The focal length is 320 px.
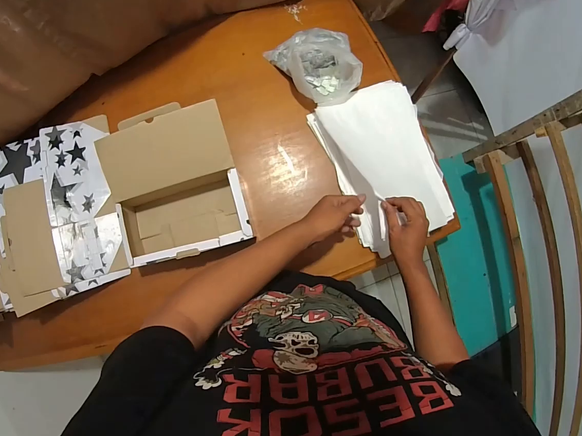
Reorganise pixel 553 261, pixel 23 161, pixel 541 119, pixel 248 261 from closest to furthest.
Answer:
pixel 248 261 < pixel 541 119 < pixel 23 161 < pixel 553 261

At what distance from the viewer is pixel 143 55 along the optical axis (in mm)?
766

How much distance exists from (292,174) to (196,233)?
0.26m

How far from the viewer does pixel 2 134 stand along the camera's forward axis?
55.5 cm

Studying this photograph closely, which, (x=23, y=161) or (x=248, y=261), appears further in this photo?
(x=23, y=161)

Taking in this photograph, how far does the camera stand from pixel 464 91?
1.52 meters

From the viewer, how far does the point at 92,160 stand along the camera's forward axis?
27.02 inches

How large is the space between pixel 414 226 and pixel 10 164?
948 mm

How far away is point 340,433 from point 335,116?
2.100 feet

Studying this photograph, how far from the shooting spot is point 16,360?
2.190 feet

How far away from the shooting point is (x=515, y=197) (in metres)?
0.84

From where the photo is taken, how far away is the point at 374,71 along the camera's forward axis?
29.35 inches

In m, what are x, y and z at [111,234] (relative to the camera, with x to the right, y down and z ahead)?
(-0.438, 0.042, 0.686)

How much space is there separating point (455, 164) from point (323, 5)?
61.3 centimetres

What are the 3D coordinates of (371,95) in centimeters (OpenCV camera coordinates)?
(19.8, -29.2, 70.8)

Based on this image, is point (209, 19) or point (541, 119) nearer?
point (541, 119)

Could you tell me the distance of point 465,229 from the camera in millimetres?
873

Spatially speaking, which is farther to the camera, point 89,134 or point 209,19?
point 209,19

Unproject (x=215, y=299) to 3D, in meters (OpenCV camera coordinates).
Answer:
(-0.095, 0.105, 0.388)

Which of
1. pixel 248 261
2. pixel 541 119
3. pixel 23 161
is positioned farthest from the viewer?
pixel 23 161

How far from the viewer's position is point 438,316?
0.48 metres

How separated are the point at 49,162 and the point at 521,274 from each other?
4.137ft

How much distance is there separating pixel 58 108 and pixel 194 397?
3.023ft
